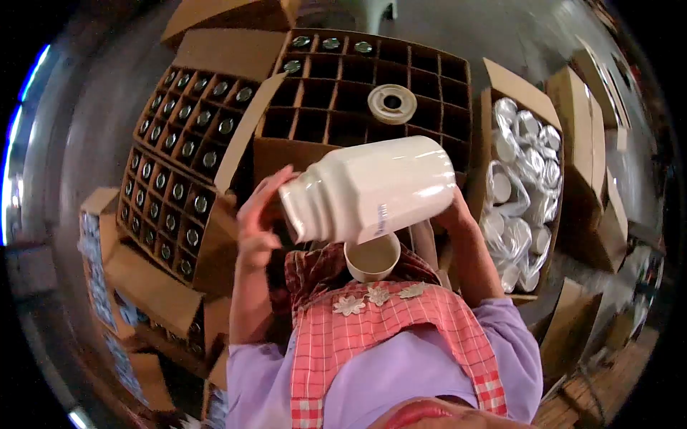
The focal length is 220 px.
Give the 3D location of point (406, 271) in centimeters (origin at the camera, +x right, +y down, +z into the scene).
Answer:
(12.7, 10.5, 40.2)

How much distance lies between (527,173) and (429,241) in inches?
18.38

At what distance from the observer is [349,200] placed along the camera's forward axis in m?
0.244

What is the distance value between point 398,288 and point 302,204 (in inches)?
7.37

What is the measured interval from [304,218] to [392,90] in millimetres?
529

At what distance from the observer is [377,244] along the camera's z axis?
1.366 ft

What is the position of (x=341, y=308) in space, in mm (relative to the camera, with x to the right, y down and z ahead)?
(1, 120, 270)

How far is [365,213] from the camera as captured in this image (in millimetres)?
248

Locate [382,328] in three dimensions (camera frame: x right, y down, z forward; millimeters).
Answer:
(52, 138, 246)

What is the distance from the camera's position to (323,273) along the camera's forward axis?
0.425 m

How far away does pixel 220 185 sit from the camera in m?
0.523

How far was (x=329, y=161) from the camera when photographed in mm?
258

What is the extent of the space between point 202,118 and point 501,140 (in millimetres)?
994

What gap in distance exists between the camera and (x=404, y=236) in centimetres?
40.7

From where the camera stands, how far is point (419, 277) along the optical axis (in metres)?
0.405

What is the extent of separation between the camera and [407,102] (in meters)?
0.553
